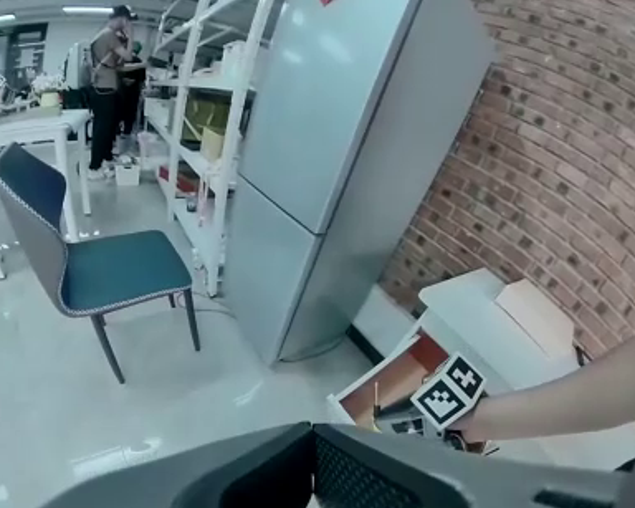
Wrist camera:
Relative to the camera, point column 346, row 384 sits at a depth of 108.8cm.
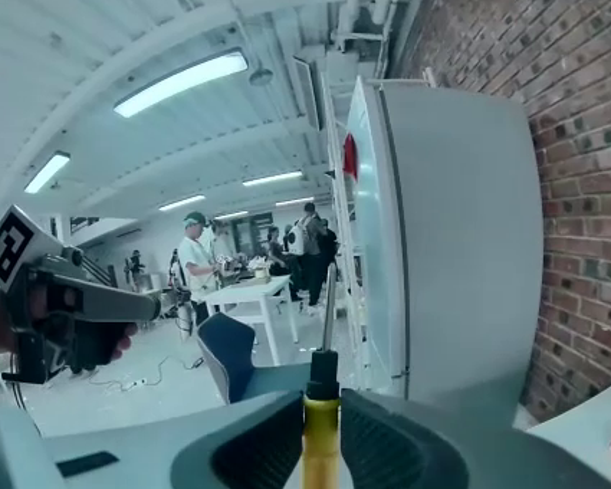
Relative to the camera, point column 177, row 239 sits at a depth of 416.8cm.
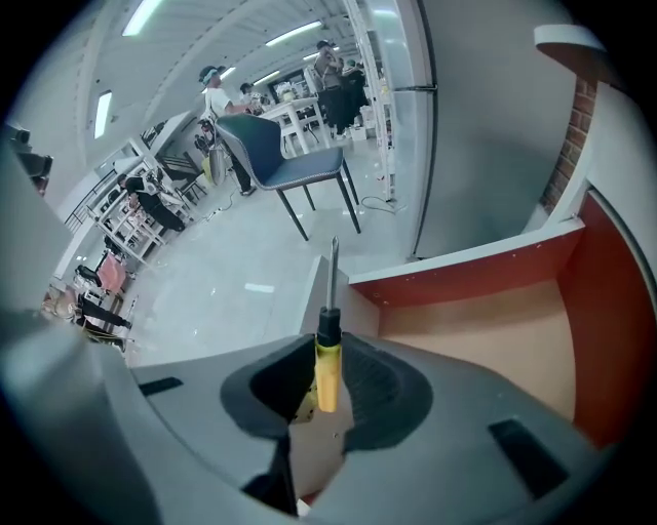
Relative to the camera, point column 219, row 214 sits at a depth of 189.8cm.
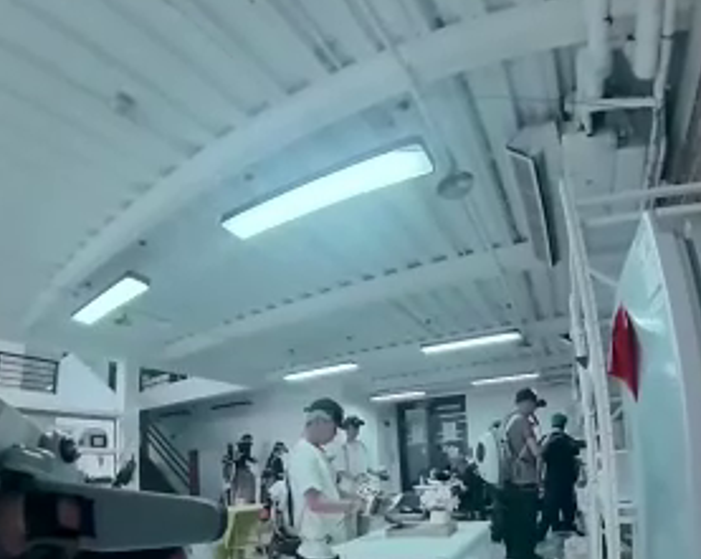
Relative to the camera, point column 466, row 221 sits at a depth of 287.7cm.
